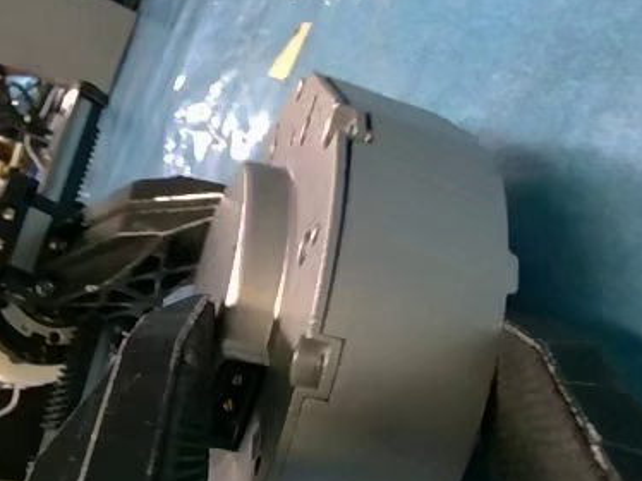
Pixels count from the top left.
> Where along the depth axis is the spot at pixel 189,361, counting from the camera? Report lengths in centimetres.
8.2
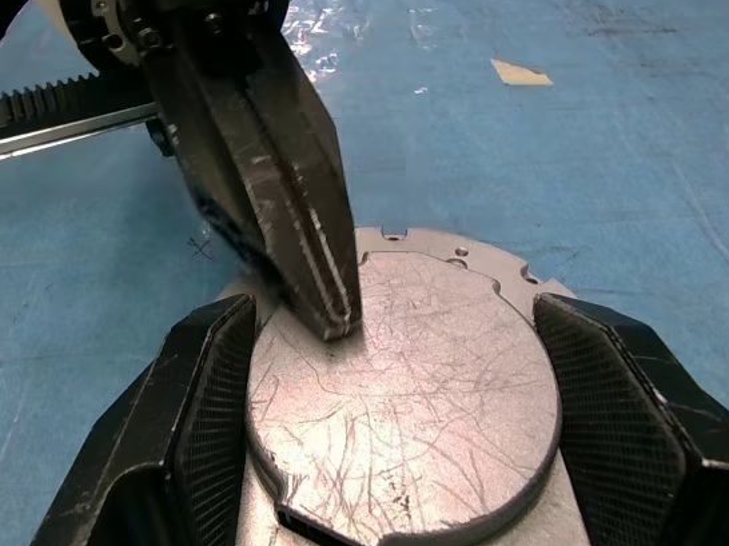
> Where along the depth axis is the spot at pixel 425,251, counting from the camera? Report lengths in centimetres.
11.4
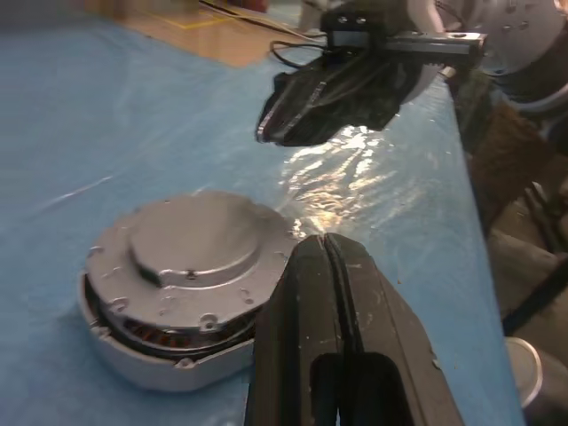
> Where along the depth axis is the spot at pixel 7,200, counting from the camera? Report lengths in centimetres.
21.5
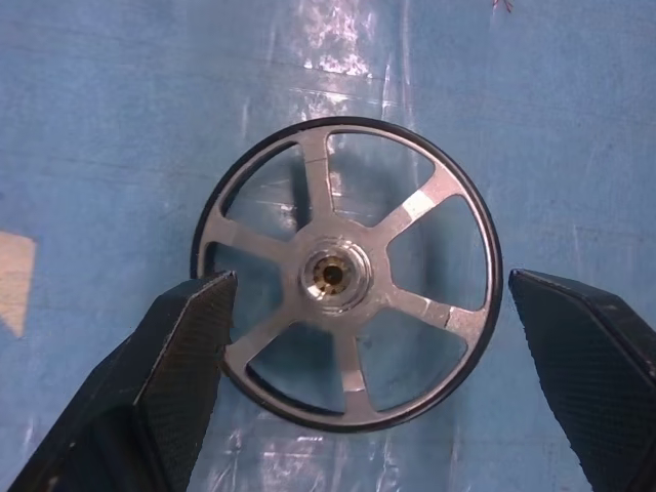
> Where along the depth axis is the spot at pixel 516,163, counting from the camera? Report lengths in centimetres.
15.2
